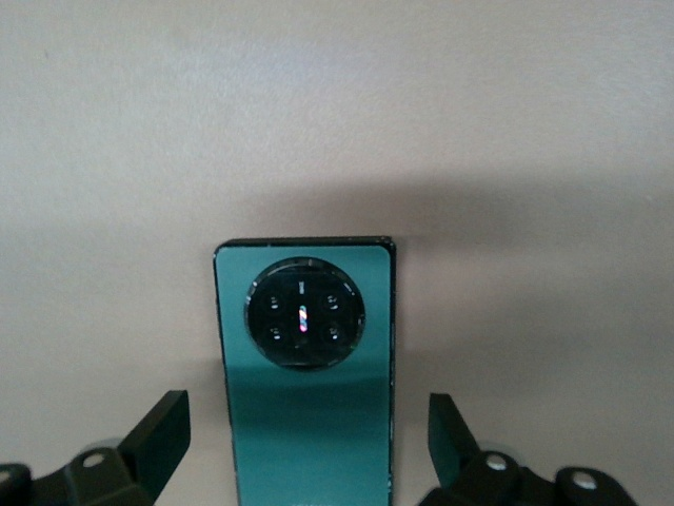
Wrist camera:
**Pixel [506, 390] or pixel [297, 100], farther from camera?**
Pixel [506, 390].

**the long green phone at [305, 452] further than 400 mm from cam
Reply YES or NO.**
NO.

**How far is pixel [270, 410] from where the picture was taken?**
Roughly 172 mm.

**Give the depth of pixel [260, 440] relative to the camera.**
Roughly 176 mm.

